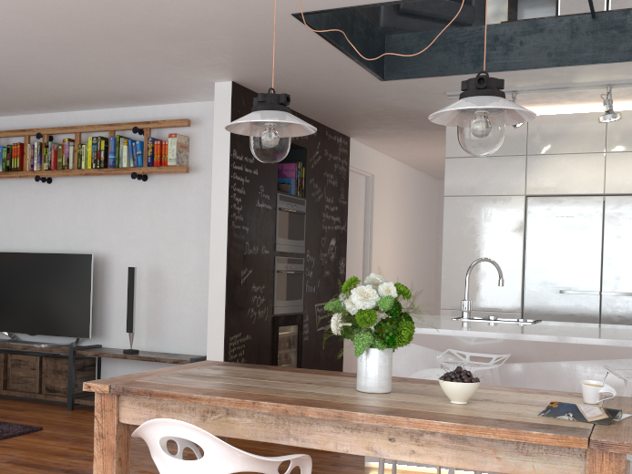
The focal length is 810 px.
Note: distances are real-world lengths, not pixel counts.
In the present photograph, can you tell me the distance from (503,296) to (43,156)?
401 centimetres

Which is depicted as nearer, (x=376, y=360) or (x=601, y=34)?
(x=376, y=360)

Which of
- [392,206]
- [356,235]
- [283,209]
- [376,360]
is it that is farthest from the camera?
[392,206]

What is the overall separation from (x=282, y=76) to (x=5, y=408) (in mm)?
3435

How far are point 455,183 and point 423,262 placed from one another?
4181 mm

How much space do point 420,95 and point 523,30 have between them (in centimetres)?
100

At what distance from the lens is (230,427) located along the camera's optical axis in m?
2.78

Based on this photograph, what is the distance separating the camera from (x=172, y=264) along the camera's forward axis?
647cm

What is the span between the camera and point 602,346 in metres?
4.36

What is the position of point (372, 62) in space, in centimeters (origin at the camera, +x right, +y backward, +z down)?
(36, -537, -113)

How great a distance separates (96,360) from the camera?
6712mm

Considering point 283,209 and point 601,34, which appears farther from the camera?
point 283,209

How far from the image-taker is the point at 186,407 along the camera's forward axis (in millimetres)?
2855

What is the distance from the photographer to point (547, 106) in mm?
6415

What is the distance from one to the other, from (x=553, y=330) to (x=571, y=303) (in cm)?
170

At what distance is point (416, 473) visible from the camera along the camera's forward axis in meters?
4.79

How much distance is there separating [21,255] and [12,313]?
1.67 ft

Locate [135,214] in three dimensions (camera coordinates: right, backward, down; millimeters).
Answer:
(-1501, -6639, -187)

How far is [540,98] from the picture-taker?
6.16m

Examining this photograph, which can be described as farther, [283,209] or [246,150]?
[283,209]

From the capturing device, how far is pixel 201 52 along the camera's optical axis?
500 cm

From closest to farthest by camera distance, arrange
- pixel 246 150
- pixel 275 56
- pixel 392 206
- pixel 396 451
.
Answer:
pixel 396 451, pixel 275 56, pixel 246 150, pixel 392 206

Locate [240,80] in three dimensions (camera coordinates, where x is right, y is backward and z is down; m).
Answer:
(-0.53, -5.72, -1.10)
